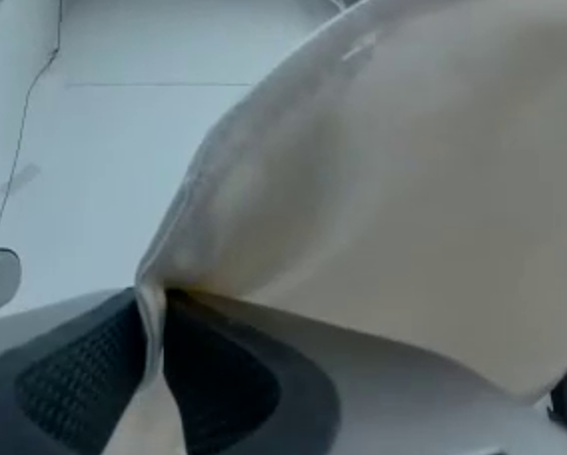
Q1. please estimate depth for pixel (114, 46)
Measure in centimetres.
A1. Somewhere near 112.0 centimetres.

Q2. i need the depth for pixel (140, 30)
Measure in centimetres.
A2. Pixel (140, 30) sits about 117.7 centimetres away.

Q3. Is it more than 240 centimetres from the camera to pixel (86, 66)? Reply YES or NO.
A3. NO

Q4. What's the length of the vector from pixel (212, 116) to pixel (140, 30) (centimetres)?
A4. I get 63.9 centimetres.

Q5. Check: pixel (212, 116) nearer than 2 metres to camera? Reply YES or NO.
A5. YES

